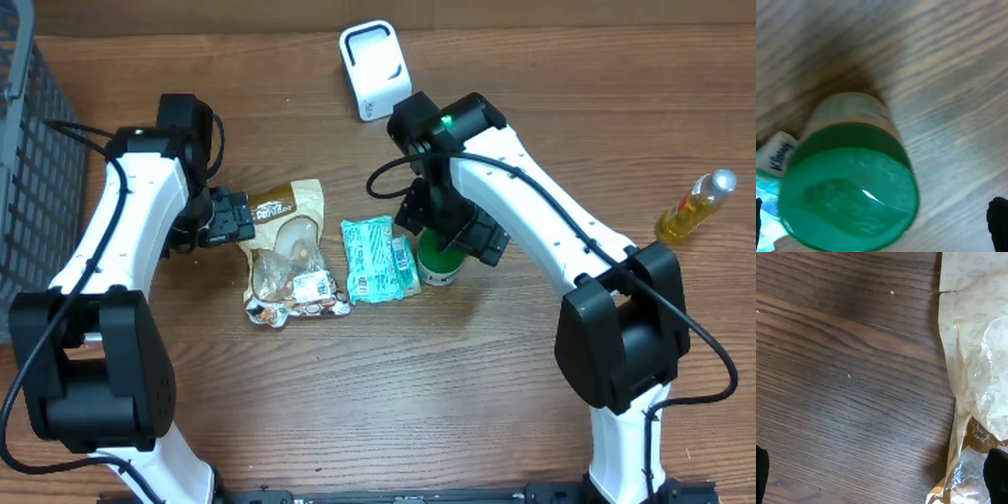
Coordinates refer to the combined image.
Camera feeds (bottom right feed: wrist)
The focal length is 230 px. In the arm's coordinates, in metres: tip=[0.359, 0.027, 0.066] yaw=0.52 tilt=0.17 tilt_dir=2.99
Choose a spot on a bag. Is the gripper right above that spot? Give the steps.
Bag: at (999, 357)
Where the gripper would land: (886, 391)
Gap right in the image ≈ 0.062 m
Gap up in the image ≈ 0.035 m
Image right, in the arm's axes = (cos(yaw), sin(yaw)) = (cos(0.52), sin(0.52)) = (0.868, 0.497)
Image up, in the arm's axes = (-sin(yaw), cos(yaw)) = (-0.497, 0.868)
Move = gap right × image right + gap up × image up = 0.062 × (0.868, 0.497) + 0.035 × (-0.497, 0.868) = (0.036, 0.061) m
Target = tip + move = (0.359, 0.027) + (0.036, 0.061) = (0.395, 0.088) m
Distance to move = √(0.036² + 0.061²) = 0.071 m
Lined up (within 0.02 m)? 0.071 ≥ 0.02, so no
